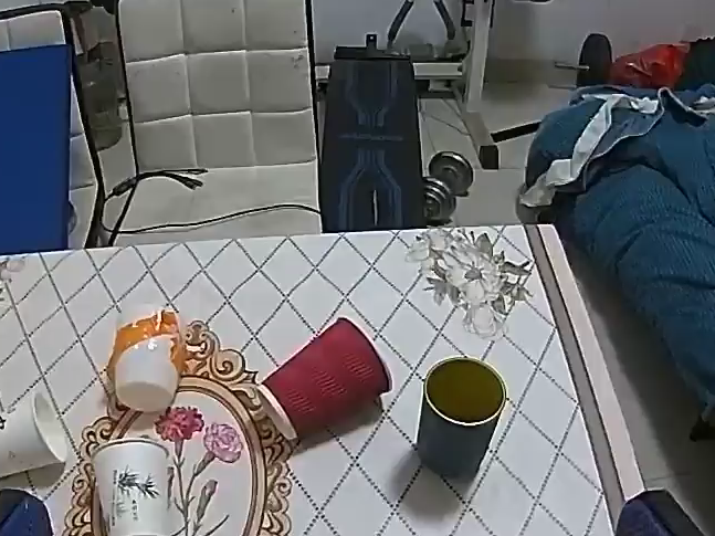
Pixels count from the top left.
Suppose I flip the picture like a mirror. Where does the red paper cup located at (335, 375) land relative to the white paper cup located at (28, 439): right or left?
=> left
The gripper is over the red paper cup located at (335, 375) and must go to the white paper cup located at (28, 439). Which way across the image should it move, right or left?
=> left
